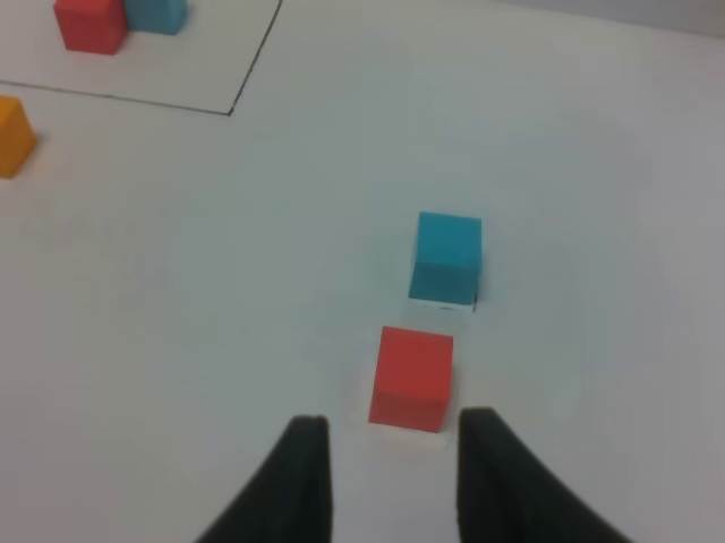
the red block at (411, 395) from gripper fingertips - 22.4cm.
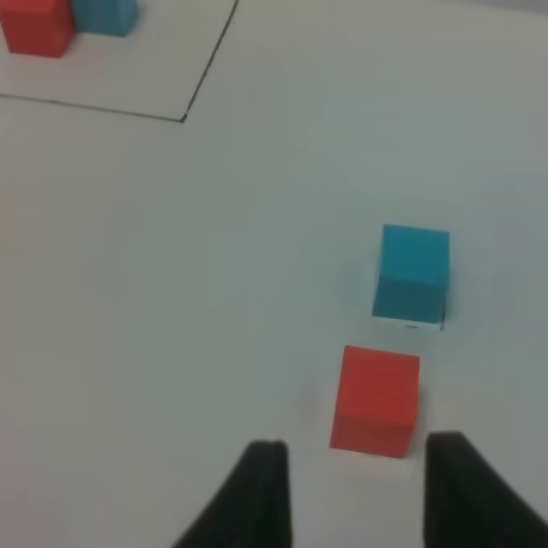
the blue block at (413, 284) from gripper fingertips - 28.6cm.
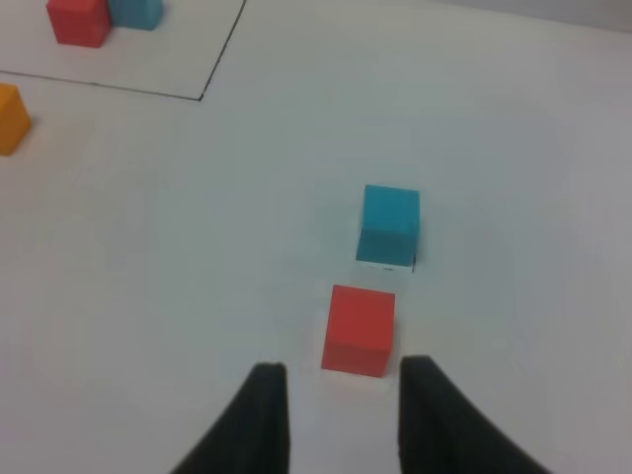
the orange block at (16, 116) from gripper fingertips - 43.7cm.
